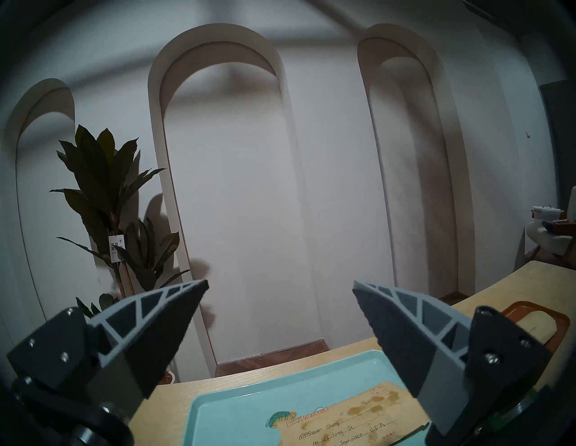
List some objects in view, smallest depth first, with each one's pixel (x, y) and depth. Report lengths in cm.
beige paper: [383, 414], 22.7 cm
light blue tray: [239, 416], 28.9 cm
green potted plant: [100, 171], 82.9 cm

